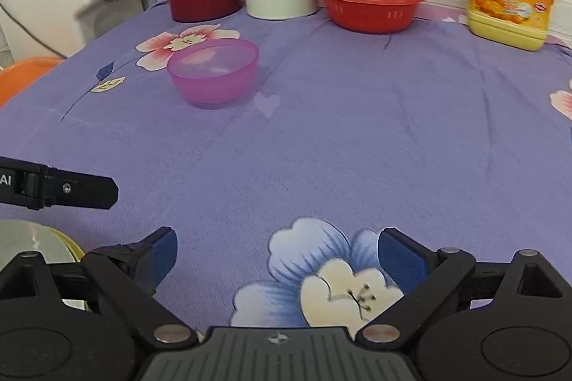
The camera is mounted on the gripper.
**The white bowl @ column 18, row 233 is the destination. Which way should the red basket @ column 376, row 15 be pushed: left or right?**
Left

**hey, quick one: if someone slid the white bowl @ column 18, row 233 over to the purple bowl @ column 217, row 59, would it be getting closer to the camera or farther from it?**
Farther

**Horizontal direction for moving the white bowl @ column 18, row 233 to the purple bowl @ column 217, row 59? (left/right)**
Right

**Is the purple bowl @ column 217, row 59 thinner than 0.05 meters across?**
Nope

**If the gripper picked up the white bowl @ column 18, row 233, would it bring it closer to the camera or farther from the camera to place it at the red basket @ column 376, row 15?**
Farther

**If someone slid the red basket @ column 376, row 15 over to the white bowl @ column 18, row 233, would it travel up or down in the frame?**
Down

